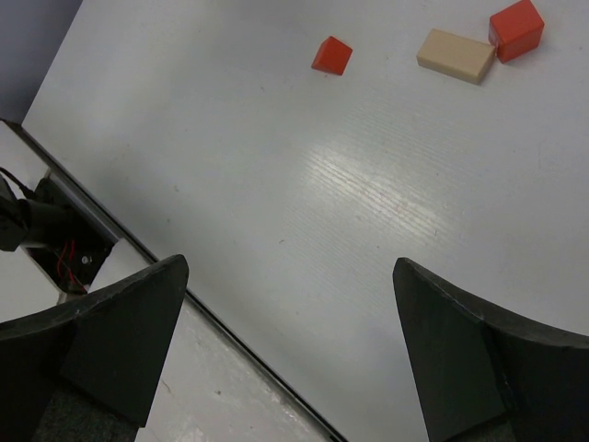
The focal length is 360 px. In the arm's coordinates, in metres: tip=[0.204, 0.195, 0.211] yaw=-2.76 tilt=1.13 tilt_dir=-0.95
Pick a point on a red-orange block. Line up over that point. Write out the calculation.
Red-orange block: at (516, 28)
Where the gripper would land: (391, 280)
Error right in the picture ≈ 0.112 m
Error up in the picture ≈ 0.189 m
Picture right, in the arm's axes = (cos(yaw), sin(yaw)) = (cos(-2.76), sin(-2.76)) = (-0.928, -0.372)
Picture up, in the arm's axes = (-sin(yaw), cos(yaw)) = (0.372, -0.928)
Move = error right · picture right + error up · picture up = 0.112 · (-0.928, -0.372) + 0.189 · (0.372, -0.928) = (-0.034, -0.217) m
Goal = tip + move = (0.204, 0.195) + (-0.034, -0.217) = (0.170, -0.022) m
Length of the move = √((-0.034)² + (-0.217)²) = 0.220 m
Lined up to begin with (within 0.02 m)? 0.220 ≥ 0.02, so no
